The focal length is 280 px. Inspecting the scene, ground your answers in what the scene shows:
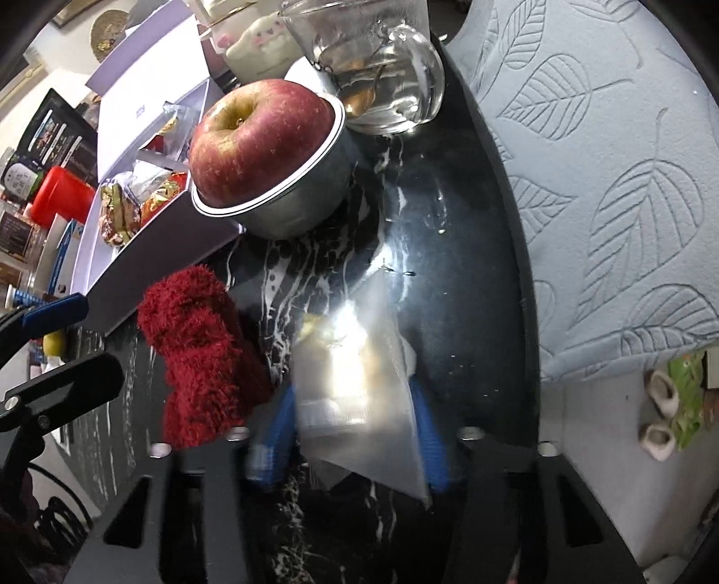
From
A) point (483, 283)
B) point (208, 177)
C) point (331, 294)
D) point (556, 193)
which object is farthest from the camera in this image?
point (556, 193)

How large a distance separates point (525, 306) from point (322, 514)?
6.03 inches

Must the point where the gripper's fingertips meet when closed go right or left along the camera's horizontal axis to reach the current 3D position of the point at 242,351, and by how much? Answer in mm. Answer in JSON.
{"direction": "left", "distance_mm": 52}

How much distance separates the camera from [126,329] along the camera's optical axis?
203mm

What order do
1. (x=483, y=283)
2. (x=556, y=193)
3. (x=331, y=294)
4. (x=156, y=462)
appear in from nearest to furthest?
(x=156, y=462), (x=483, y=283), (x=331, y=294), (x=556, y=193)

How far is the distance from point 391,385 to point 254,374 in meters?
0.067

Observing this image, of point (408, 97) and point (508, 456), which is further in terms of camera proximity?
point (408, 97)

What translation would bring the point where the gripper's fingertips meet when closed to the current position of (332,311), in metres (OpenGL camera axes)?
(-0.013, 0.034, -0.017)

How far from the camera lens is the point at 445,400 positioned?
0.393 feet

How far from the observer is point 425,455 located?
7.3 cm

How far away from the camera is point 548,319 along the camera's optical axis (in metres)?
0.213

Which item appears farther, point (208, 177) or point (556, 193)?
point (556, 193)

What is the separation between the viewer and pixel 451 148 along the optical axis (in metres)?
0.153

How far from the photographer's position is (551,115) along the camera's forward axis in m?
0.159

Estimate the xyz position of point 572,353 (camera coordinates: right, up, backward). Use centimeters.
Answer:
(19.3, -4.1, -18.6)

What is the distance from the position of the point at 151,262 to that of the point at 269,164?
135 millimetres

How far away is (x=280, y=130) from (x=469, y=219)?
10.7cm

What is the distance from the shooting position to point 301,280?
157mm

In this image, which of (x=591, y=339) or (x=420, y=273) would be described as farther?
(x=591, y=339)

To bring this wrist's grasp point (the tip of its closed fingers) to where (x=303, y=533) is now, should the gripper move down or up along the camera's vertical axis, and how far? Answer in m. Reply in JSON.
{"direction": "down", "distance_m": 0.093}

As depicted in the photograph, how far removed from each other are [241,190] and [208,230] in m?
0.076

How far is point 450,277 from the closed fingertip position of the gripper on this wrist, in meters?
0.070

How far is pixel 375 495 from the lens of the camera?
0.115m

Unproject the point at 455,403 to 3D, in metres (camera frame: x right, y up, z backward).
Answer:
(0.047, -0.045, -0.118)

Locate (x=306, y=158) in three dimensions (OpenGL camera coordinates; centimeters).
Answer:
(-2.0, 6.4, -10.6)

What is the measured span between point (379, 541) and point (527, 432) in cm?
9.4

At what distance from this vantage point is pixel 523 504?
0.053m
